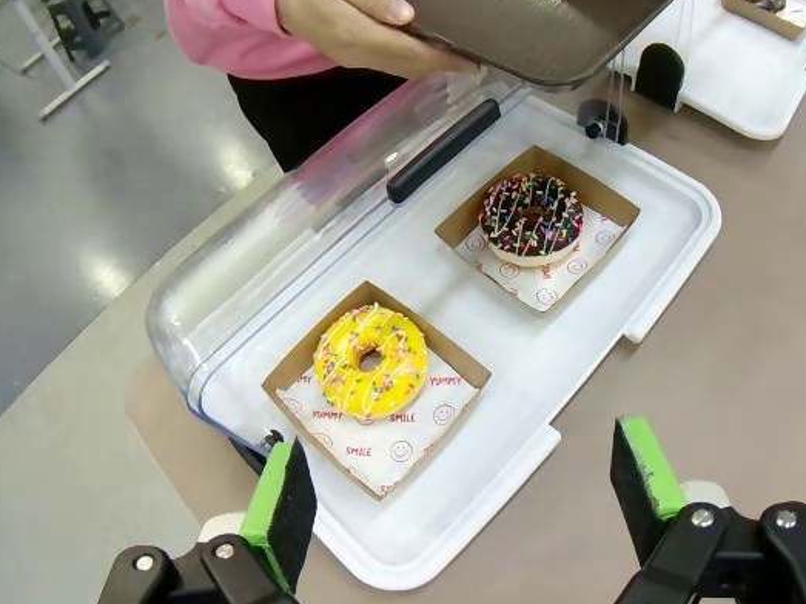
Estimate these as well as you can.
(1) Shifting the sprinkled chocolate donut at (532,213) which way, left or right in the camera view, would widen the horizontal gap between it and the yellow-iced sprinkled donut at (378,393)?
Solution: right
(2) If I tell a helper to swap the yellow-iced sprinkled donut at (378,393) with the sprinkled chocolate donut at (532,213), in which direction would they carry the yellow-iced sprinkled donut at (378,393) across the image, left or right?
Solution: right
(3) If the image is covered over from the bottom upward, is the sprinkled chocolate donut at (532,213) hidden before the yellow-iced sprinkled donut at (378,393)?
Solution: no
